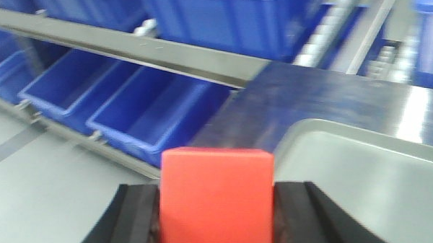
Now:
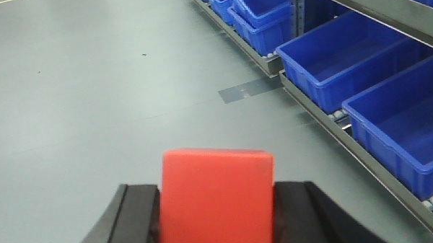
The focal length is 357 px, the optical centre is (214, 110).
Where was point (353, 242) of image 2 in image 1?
on the gripper
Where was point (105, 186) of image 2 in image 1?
[1, 233]
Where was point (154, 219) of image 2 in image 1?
on the gripper
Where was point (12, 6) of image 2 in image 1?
out of view
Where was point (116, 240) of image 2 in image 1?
on the gripper
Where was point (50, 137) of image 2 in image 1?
out of view
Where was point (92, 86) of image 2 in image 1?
out of view
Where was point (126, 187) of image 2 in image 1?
on the gripper
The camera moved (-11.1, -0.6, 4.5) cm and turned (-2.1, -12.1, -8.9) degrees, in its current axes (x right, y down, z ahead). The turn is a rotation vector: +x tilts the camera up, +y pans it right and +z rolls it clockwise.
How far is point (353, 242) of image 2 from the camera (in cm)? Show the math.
Same point in image 1: it moves with the camera, so can't triangulate
Depth ≈ 8.2 cm
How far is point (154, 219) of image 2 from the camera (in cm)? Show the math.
Same point in image 1: it moves with the camera, so can't triangulate
Depth ≈ 10.2 cm
